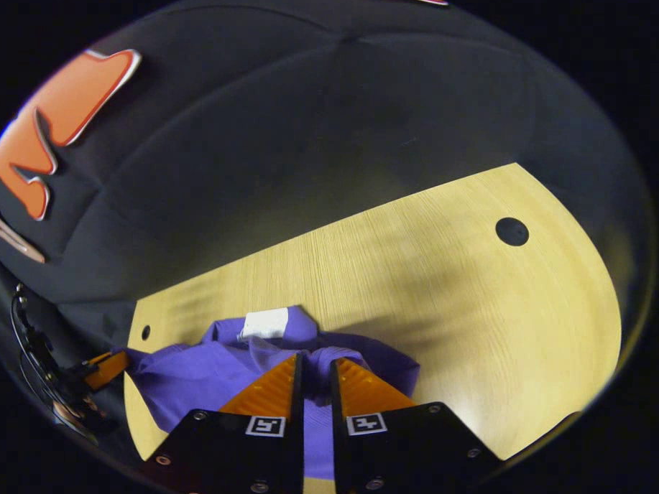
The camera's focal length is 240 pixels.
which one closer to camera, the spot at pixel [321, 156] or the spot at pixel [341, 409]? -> The spot at pixel [341, 409].
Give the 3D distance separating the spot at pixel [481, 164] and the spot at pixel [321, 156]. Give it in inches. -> 11.0 inches.
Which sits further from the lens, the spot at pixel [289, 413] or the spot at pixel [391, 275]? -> The spot at pixel [391, 275].
